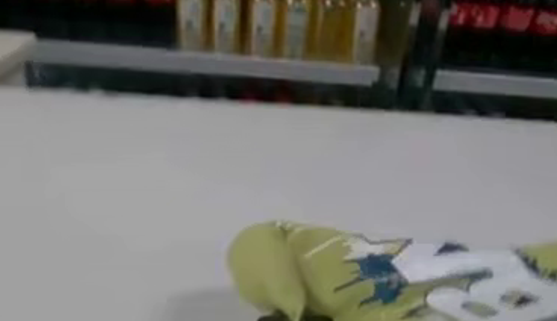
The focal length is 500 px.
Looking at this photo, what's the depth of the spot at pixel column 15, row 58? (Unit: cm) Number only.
72
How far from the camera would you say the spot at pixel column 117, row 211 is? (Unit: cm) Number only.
35
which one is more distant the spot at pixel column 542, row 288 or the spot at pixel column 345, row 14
spot at pixel column 345, row 14
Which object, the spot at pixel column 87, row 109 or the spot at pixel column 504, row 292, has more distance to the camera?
spot at pixel column 87, row 109
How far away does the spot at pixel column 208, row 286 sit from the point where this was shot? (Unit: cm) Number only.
29
